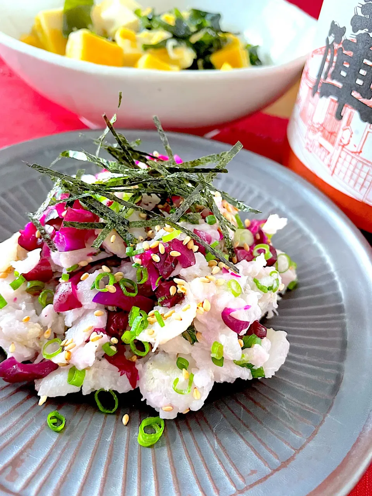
depth check: the yellow egg cube at (93, 49) beyond the green onion garnish at (153, 436)? (Y/N) Y.
depth check: the surface at (209, 301) beyond the surface at (191, 51)? (Y/N) N.
depth check: the surface at (67, 409) beyond the surface at (347, 49)? (Y/N) N.
Any idea how far the green onion garnish at (153, 436) is from the yellow egg cube at (93, 49)? 16.2 centimeters.
